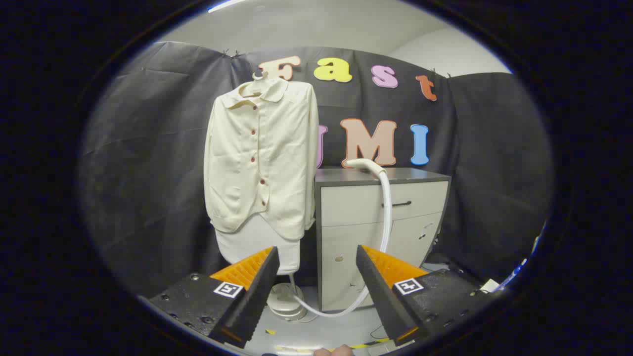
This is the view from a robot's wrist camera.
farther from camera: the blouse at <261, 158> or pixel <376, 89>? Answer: pixel <376, 89>
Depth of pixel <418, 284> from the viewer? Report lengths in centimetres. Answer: 6.2 centimetres
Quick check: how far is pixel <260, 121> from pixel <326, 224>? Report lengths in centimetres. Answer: 44.2 centimetres
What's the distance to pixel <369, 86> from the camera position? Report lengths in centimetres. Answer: 80.5 centimetres
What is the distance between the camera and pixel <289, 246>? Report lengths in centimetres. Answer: 53.1 centimetres
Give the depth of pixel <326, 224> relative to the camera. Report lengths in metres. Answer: 0.513 metres
